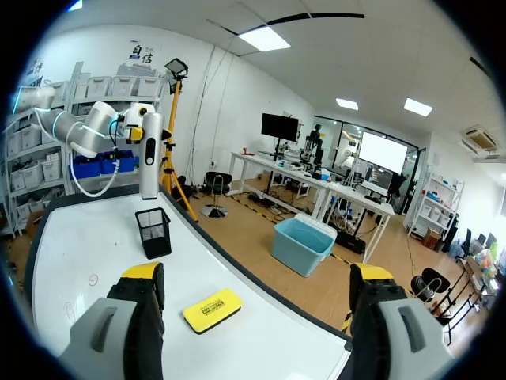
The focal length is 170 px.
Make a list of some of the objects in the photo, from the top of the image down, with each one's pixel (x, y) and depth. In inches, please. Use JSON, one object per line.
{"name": "white storage box", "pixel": [149, 86], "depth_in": 50.7}
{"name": "black monitor", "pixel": [284, 127], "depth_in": 92.5}
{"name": "white projection screen", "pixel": [384, 153], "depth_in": 59.3}
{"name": "yellow tripod", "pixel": [169, 177], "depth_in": 74.0}
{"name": "white desk", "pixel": [385, 210], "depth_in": 51.0}
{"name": "black mesh pen holder", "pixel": [154, 223], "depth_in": 14.5}
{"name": "light blue plastic bin", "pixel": [299, 245], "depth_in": 52.6}
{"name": "yellow whiteboard eraser", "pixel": [202, 317], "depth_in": 8.4}

